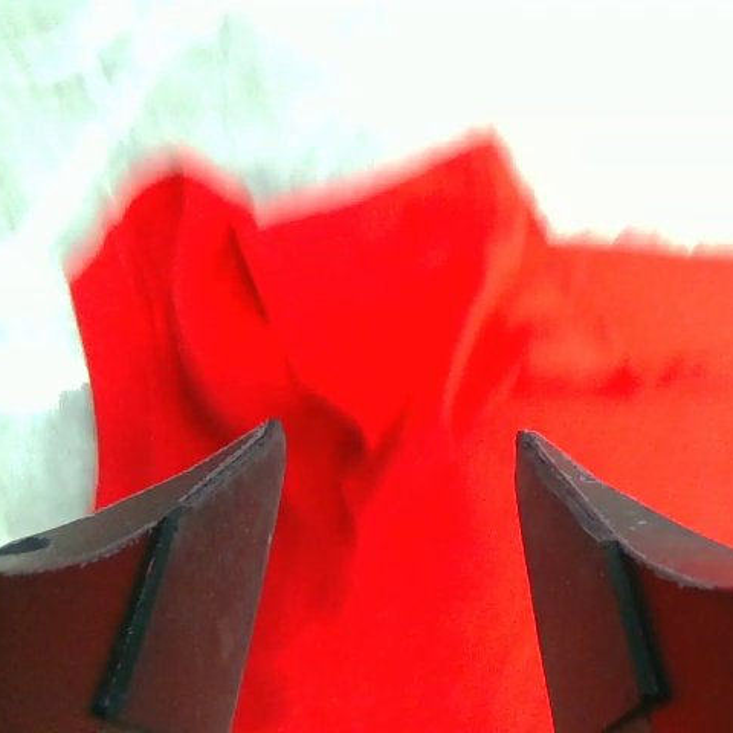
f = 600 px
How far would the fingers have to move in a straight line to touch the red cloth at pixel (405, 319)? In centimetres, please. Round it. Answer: ~13 cm.
